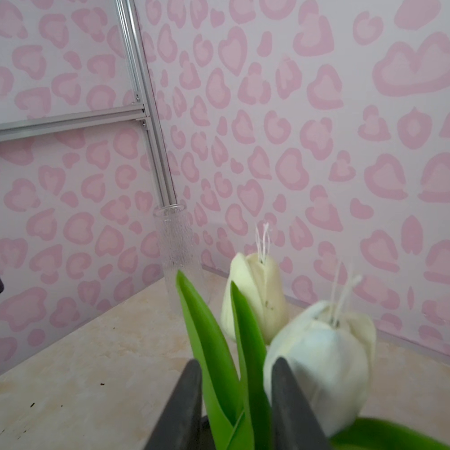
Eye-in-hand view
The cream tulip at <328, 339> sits 3.2 cm from the gripper's fingertips.
